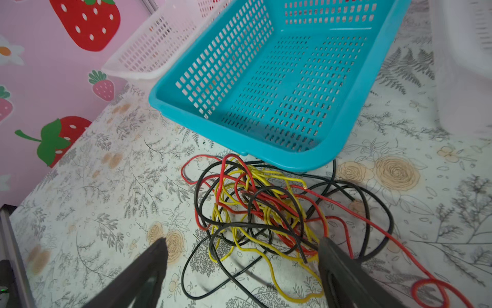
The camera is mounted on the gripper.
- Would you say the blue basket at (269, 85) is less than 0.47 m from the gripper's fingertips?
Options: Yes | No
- Yes
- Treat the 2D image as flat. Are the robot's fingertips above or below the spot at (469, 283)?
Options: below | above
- above
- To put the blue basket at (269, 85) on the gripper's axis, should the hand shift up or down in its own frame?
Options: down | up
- up
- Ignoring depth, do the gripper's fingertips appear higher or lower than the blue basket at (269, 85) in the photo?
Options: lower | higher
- lower
